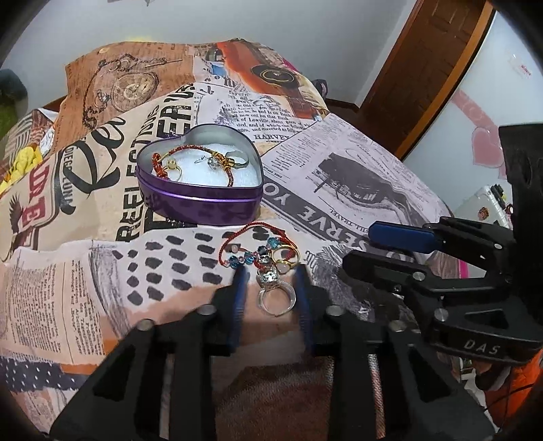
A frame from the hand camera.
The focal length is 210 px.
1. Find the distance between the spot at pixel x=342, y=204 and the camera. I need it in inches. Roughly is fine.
8 in
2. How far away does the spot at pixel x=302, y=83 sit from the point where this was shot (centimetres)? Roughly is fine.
57 cm
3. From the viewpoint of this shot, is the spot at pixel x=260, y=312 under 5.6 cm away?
no
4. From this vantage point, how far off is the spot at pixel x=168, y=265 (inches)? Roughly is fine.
4 in
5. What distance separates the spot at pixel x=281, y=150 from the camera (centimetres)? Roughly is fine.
23 cm
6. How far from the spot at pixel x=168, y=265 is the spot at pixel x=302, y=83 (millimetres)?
668 mm
